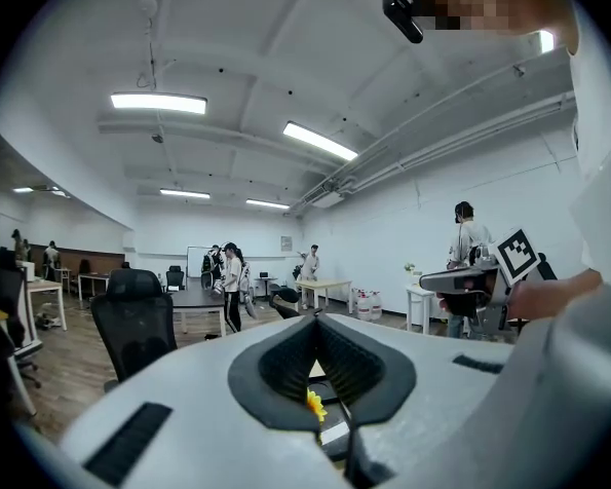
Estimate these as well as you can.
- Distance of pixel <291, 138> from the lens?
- 2.80m.
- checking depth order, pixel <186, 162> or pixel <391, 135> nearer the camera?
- Pixel <391, 135>.
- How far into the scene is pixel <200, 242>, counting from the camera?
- 4.49m.
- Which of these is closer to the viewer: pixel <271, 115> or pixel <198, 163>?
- Pixel <271, 115>.
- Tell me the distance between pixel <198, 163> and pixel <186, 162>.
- 0.31m.
